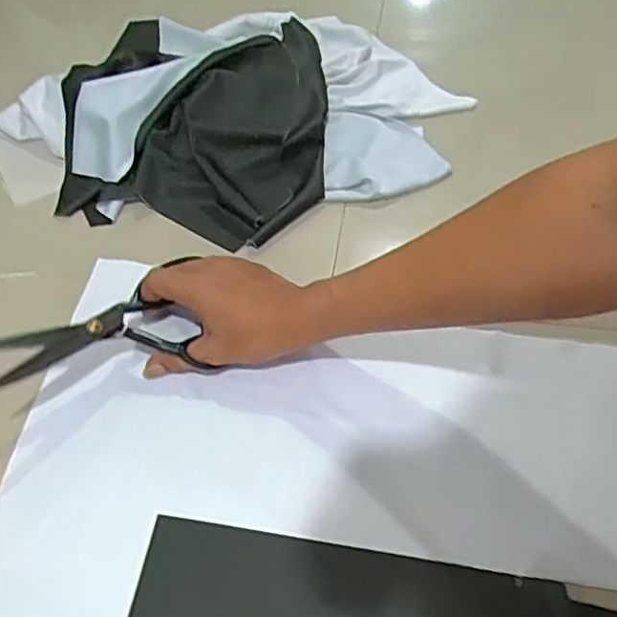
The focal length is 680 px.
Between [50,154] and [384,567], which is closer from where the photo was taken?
[384,567]

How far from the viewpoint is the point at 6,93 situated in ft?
6.36

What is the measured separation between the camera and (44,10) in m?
1.82

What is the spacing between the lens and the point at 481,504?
490 mm

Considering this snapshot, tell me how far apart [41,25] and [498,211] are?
1.82 metres

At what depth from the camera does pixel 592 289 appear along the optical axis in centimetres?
36.8

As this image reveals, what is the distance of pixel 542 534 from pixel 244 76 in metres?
0.49

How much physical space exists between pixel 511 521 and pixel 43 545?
340 mm

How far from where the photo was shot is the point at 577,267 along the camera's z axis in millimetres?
364

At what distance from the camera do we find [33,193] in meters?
0.70

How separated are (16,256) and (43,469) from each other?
0.23 meters

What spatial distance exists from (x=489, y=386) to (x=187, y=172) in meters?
0.35

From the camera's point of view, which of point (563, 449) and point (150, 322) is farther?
point (150, 322)

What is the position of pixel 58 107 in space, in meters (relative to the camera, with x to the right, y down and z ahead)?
(-0.258, -0.208, 0.704)

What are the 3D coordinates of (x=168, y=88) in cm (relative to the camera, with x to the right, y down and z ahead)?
(-14.0, -22.1, 68.2)

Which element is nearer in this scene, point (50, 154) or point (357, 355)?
point (357, 355)

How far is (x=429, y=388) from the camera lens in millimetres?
551

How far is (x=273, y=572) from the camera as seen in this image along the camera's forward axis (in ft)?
1.58

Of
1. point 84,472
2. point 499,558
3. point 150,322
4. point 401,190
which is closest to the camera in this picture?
point 499,558

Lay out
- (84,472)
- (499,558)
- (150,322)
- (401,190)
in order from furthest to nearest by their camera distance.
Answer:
(401,190)
(150,322)
(84,472)
(499,558)

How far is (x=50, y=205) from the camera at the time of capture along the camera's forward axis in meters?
0.68

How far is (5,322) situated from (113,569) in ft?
0.92

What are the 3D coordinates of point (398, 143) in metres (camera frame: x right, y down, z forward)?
(0.092, -0.167, 0.690)
